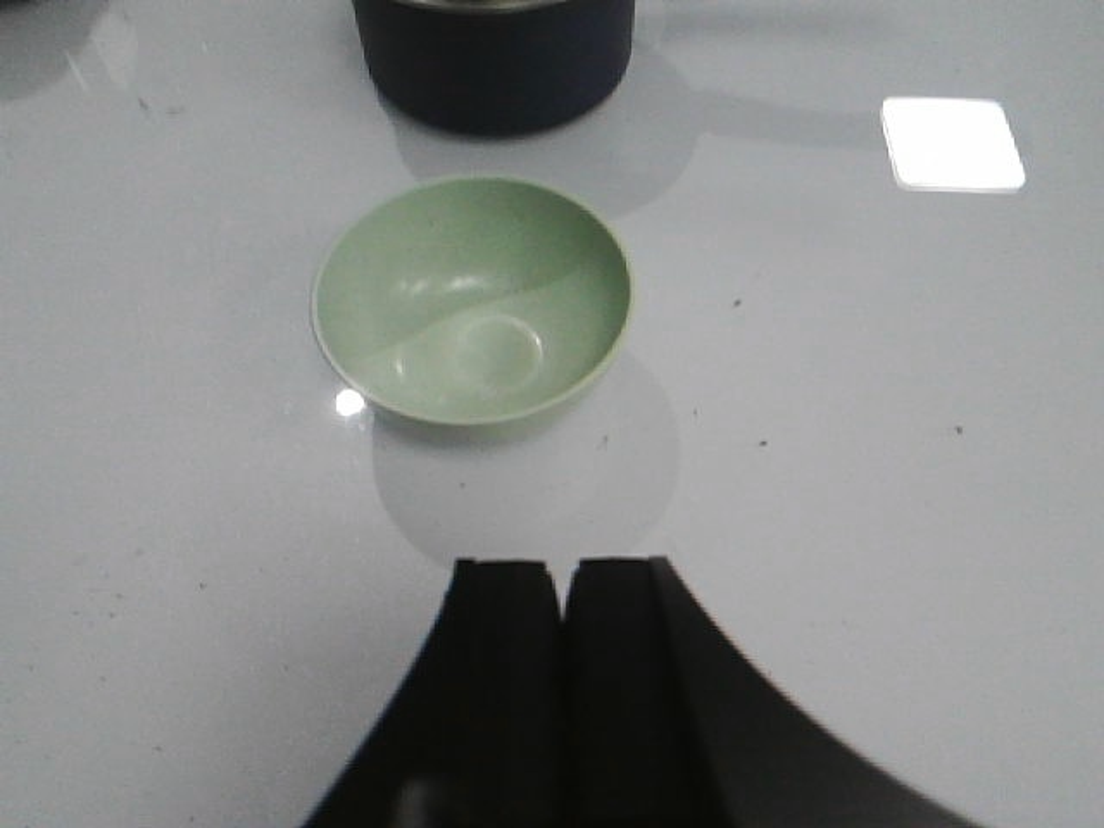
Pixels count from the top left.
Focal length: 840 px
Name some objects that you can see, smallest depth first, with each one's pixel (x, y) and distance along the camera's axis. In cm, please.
green bowl: [468, 301], 40.9 cm
black pot: [466, 66], 43.2 cm

